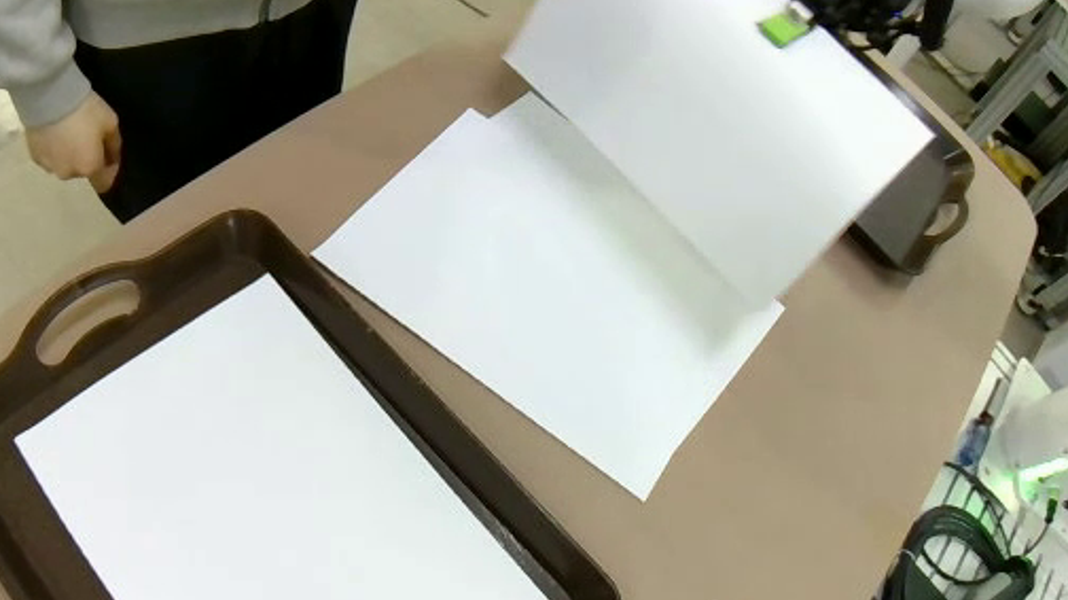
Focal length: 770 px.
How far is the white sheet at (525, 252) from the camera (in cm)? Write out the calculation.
True span ~ 30.0 cm
Edges: (410, 166), (715, 395)
Apparent span = sqrt((715 - 410)**2 + (395 - 166)**2) = 381 px
Distance from the camera = focal length * true span / apparent span = 770 * 30.0 / 381 = 60.6 cm
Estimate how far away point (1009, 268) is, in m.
0.722
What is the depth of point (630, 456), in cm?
53.3
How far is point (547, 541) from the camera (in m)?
0.478
